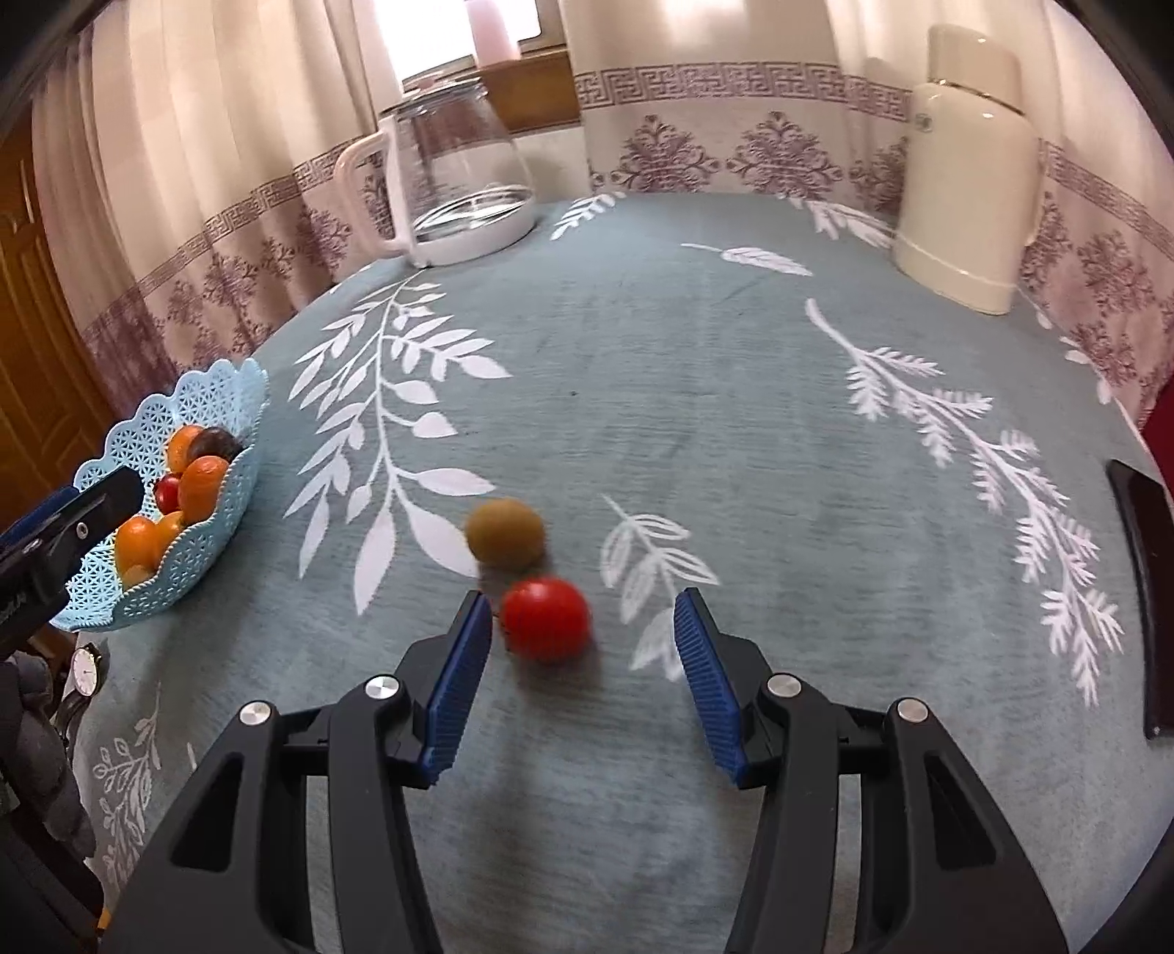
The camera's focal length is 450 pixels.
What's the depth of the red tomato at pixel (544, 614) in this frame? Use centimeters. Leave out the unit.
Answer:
12.7
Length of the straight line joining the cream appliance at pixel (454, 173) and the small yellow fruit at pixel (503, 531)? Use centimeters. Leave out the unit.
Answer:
41.5
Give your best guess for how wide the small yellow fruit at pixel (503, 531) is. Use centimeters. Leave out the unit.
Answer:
2.8
